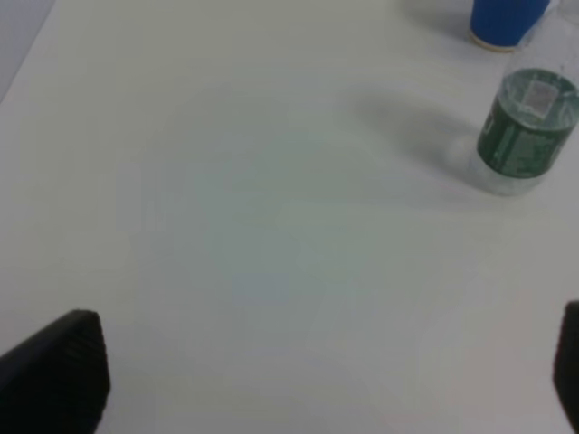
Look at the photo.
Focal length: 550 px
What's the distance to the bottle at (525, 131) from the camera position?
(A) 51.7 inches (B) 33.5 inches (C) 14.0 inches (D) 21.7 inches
(C)
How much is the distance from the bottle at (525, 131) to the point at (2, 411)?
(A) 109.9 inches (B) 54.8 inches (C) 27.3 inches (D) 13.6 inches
(D)
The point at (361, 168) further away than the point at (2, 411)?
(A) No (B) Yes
(B)
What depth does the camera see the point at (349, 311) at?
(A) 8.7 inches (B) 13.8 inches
(B)
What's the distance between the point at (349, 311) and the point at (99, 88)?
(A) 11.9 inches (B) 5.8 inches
(A)
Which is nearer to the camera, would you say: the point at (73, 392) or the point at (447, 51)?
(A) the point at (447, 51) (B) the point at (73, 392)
(B)
